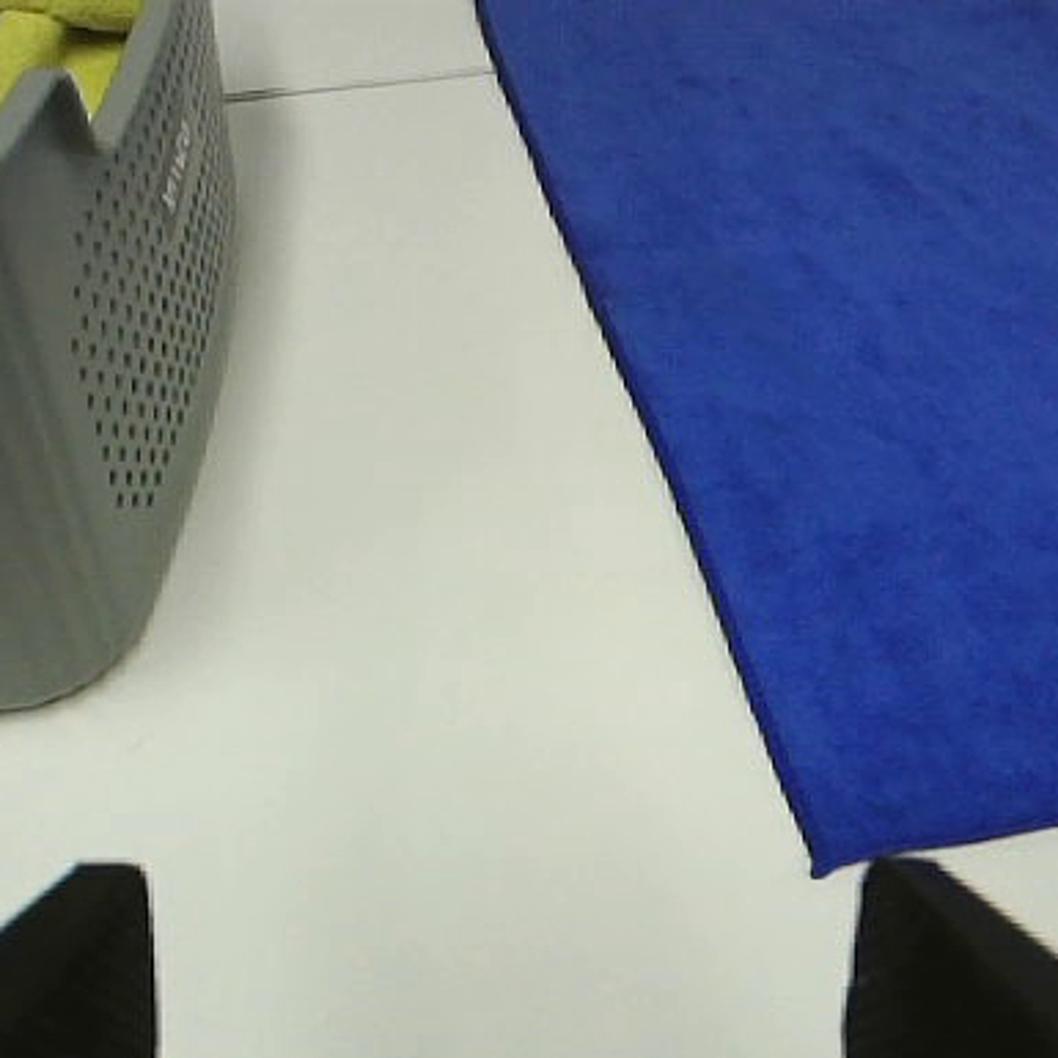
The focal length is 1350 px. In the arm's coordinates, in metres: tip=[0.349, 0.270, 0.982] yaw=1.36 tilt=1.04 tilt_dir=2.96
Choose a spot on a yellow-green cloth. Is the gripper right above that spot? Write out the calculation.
Yellow-green cloth: at (39, 42)
Where the gripper would land: below the image
Error right in the image ≈ -0.157 m
Error up in the image ≈ 0.386 m
Image right, in the arm's axes = (cos(yaw), sin(yaw)) = (cos(1.36), sin(1.36)) = (0.209, 0.978)
Image up, in the arm's axes = (-sin(yaw), cos(yaw)) = (-0.978, 0.209)
Move = error right × image right + error up × image up = -0.157 × (0.209, 0.978) + 0.386 × (-0.978, 0.209) = (-0.410, -0.073) m
Goal = tip + move = (0.349, 0.270) + (-0.410, -0.073) = (-0.061, 0.197) m
Distance to move = √((-0.410)² + (-0.073)²) = 0.416 m
Lined up (within 0.02 m)? 0.416 ≥ 0.02, so no
